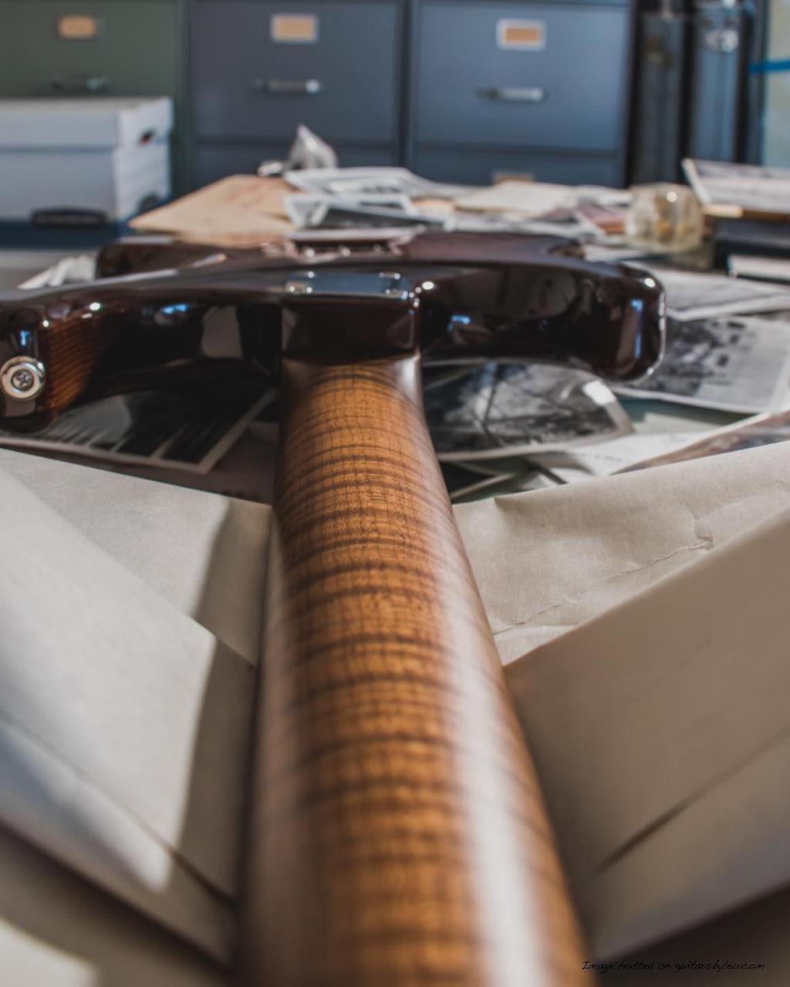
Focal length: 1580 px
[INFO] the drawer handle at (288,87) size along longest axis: 0.13 meters.
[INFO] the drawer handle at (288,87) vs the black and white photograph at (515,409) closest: The black and white photograph.
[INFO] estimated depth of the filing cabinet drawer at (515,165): 2.97 meters.
